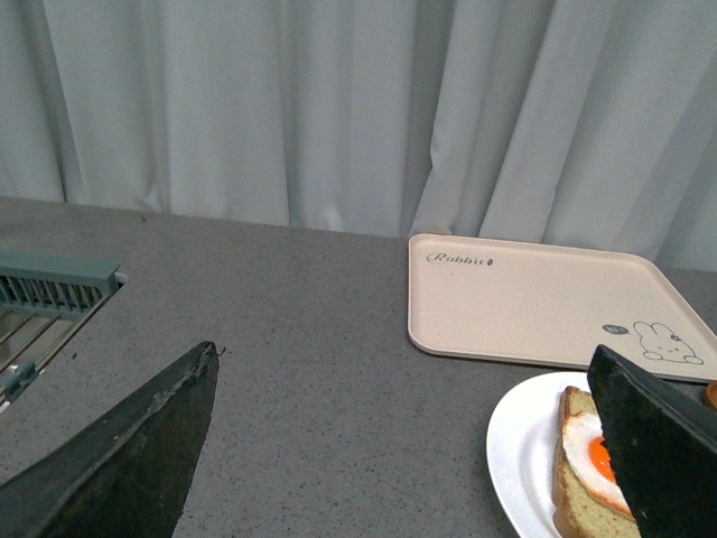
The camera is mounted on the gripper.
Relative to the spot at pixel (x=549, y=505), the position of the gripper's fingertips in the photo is higher.
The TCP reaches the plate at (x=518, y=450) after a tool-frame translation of 5.0 inches right, 9.8 inches down and 6.9 inches forward.
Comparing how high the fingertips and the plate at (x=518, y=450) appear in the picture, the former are higher.
